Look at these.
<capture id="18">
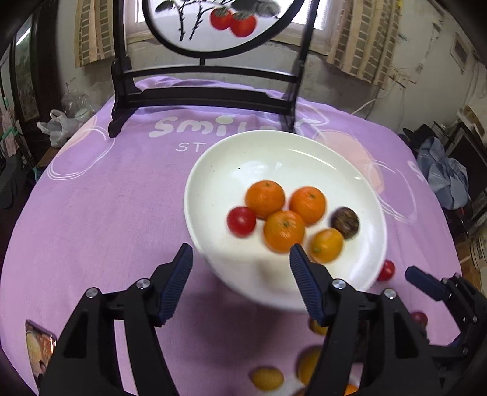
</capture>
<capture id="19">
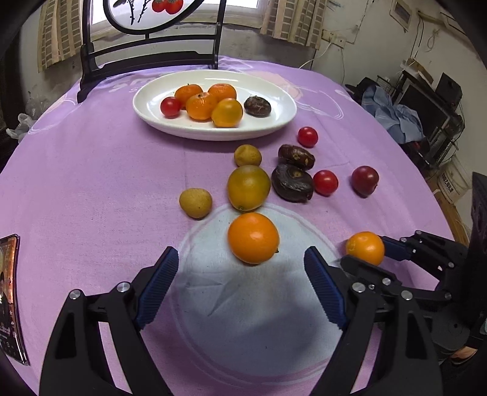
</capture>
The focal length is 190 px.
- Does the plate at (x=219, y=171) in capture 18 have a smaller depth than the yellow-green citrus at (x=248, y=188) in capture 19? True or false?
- False
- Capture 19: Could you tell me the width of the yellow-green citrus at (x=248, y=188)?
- 1.5 inches
